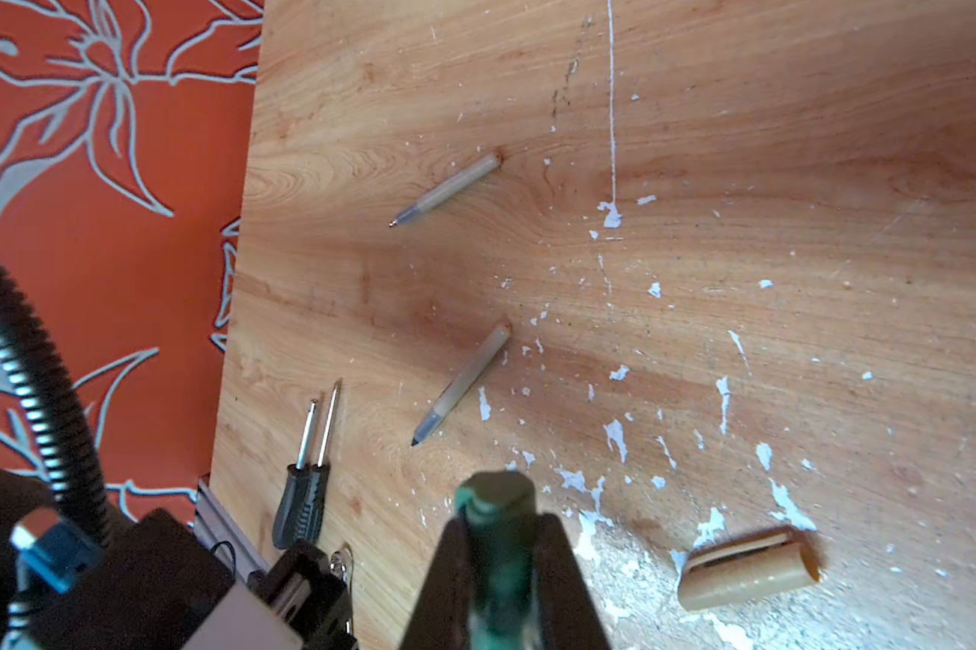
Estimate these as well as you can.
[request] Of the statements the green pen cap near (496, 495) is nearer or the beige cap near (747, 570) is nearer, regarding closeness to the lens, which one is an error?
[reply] the beige cap is nearer
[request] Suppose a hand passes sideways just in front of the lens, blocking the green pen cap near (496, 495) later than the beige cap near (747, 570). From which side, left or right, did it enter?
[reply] right
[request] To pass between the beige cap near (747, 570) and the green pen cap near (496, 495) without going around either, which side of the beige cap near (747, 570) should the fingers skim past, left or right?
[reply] left
